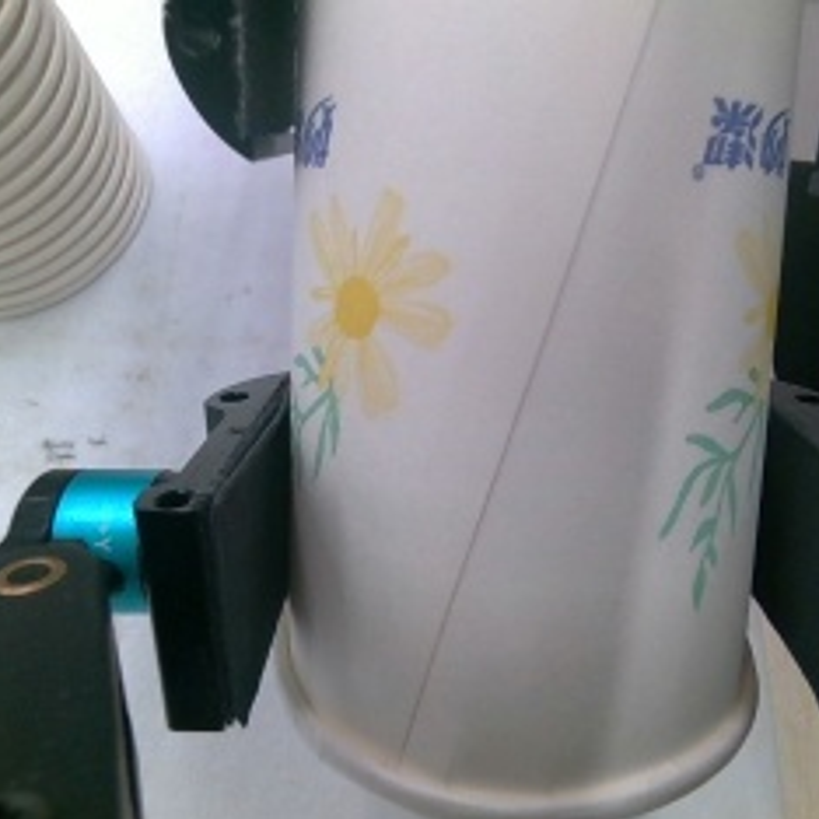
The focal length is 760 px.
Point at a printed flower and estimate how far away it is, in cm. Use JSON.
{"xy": [379, 274], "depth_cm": 6.5}
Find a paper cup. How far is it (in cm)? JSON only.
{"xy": [540, 190], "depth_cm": 6.1}
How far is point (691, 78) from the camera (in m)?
0.062
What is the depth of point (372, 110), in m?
0.064
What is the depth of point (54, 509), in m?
0.071
